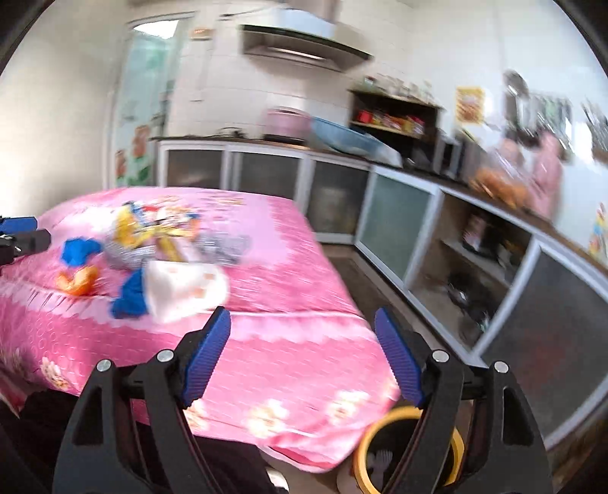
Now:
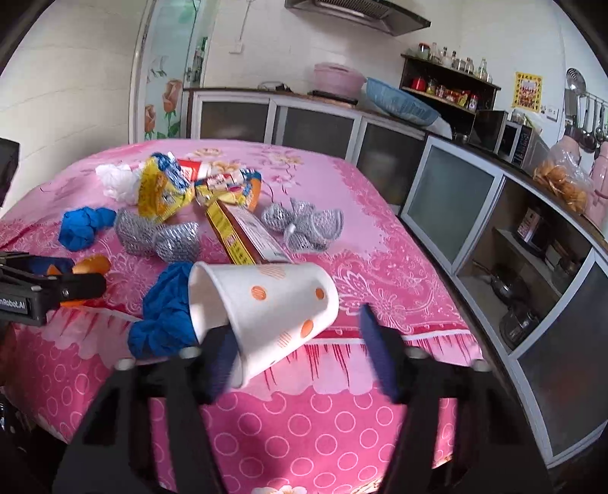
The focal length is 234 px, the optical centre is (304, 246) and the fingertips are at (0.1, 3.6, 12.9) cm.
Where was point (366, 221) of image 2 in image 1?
[280, 243]
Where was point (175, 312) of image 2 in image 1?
[137, 293]
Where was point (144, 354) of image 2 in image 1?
[120, 315]
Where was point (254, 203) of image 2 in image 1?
[194, 235]
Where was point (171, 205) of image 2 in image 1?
[139, 238]
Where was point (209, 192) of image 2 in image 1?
[163, 229]
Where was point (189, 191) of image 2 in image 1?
[149, 228]
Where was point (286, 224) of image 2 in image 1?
[211, 247]
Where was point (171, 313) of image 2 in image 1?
[135, 293]
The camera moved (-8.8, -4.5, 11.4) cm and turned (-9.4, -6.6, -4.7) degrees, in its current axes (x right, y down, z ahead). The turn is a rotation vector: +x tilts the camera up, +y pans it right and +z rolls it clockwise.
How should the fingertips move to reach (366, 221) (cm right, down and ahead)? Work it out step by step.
In image 1: (280, 243)
Lens distortion: small
Without the rotation = (280, 243) rotated by (9.4, 6.6, 4.7) degrees = (309, 203)
Shift in x = 309 - 366 = -57 px
Pixels from centre = 309 - 304 = 5 px
Depth = (focal length × move right - pixels from centre × move ahead) / shift = (234 × (-8.8) - 5 × 11.4) / (-57) = (-2059.2 - 57) / (-57) = -2116.2 / (-57) = 37.1 cm
Right of the camera ≈ 10.1 cm
Down from the camera ≈ -4.2 cm
Offset = (right, down, depth) - fingertips = (10.1, -4.2, 37.1) - (0.1, 3.6, 12.9) = (10.0, -7.8, 24.2) cm
Would closing now pinch that exact spot? no
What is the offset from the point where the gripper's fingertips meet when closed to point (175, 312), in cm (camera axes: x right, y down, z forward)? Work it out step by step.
In image 1: (137, 293)
Lens distortion: noticeable, but triangulation still works here
Without the rotation = (137, 293) rotated by (9.4, 6.6, 4.7) degrees = (175, 241)
Shift in y = 241 - 312 = -71 px
Pixels from centre = 241 - 246 = -5 px
Depth = (focal length × move down - pixels from centre × move ahead) / shift = (234 × (-4.5) - (-5) × 11.4) / (-71) = (-1053 - (-57)) / (-71) = -996 / (-71) = 14.0 cm
Right of the camera ≈ -9.0 cm
Down from the camera ≈ 4.5 cm
Offset = (right, down, depth) - fingertips = (-9.0, 4.5, 14.0) - (0.1, 3.6, 12.9) = (-9.1, 0.9, 1.1) cm
Would closing now pinch that exact spot? no
